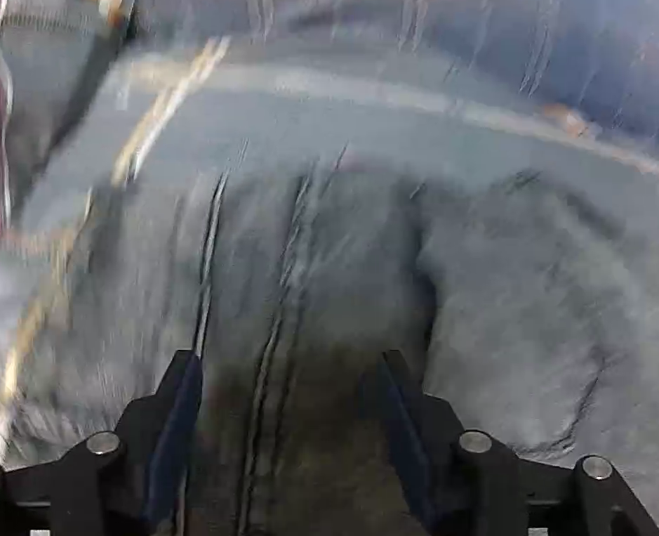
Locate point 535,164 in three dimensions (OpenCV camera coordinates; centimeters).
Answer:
(17.3, -8.3, 32.2)

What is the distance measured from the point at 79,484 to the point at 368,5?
45.3 cm

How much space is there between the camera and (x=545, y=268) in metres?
0.215

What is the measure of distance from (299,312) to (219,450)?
59mm

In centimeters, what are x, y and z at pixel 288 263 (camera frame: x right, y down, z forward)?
(-1.6, -0.2, 16.7)

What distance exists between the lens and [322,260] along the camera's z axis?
0.552 ft

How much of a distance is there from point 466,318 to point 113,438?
0.495ft

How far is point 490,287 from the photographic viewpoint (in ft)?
0.631

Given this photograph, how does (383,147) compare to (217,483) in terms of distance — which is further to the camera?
(383,147)

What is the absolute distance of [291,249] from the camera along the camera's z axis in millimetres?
168

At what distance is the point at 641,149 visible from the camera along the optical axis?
0.422 meters

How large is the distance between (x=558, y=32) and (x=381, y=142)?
1.029 feet

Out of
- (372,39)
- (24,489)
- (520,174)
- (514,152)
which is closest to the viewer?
(24,489)

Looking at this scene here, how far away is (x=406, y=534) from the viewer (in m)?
0.134

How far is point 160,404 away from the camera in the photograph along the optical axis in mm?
88

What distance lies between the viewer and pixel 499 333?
0.188 meters

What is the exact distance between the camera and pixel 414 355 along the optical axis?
0.169 metres

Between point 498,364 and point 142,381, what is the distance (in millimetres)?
150

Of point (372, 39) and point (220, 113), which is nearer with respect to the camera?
point (220, 113)

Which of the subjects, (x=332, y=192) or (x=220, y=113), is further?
(x=220, y=113)

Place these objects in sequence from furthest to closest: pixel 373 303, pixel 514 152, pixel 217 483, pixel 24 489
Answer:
pixel 514 152
pixel 373 303
pixel 217 483
pixel 24 489

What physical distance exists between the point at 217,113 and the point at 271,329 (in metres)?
0.205

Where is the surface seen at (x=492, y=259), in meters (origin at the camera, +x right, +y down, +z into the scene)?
(0.078, -0.003, 0.197)
